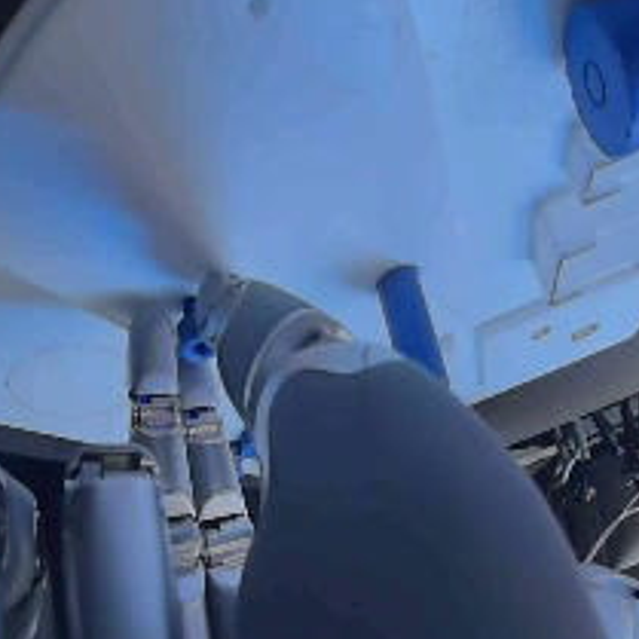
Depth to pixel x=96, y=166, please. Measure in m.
0.094m
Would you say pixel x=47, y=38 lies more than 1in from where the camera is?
yes
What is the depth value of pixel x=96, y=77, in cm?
7.8cm
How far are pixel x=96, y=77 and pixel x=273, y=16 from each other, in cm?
3.8cm
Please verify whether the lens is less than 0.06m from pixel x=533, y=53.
no
